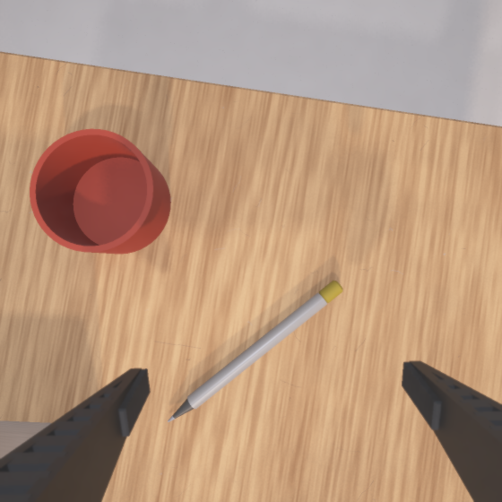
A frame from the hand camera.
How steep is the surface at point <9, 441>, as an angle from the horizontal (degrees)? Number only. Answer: 90
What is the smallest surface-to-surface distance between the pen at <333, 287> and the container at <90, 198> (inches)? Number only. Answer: 2.9
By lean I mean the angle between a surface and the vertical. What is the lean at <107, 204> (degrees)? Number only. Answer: 90
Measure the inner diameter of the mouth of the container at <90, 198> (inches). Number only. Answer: 1.9
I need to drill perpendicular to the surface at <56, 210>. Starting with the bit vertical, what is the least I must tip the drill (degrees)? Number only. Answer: 89
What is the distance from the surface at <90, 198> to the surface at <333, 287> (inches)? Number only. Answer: 5.3
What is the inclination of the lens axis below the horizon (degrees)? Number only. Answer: 87
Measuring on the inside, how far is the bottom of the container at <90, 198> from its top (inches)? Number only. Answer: 1.1
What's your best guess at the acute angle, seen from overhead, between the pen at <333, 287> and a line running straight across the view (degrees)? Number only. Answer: 38
